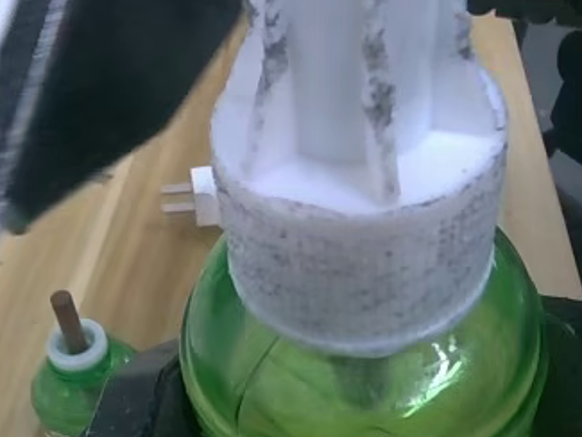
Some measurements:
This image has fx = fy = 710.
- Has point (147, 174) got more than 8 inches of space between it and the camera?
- yes
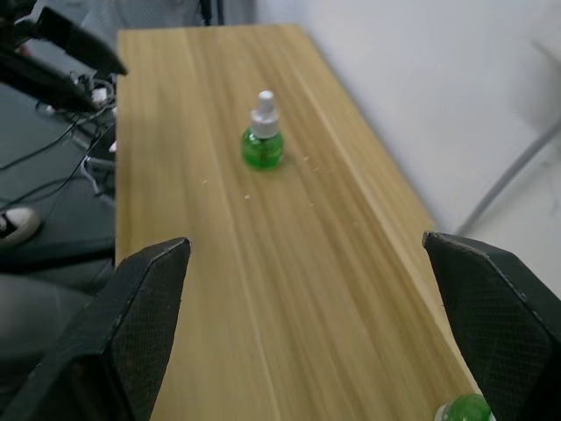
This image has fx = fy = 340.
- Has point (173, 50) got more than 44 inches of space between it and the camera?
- no
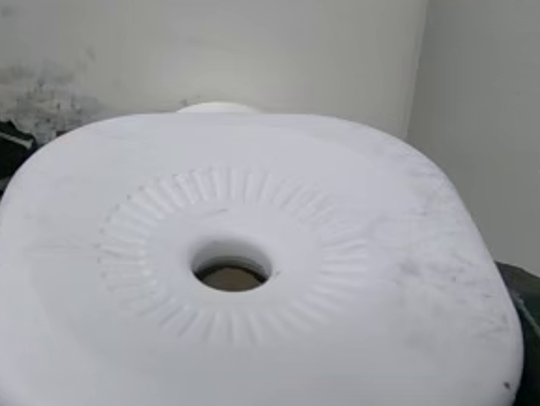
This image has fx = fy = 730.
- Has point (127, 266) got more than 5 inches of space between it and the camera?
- no
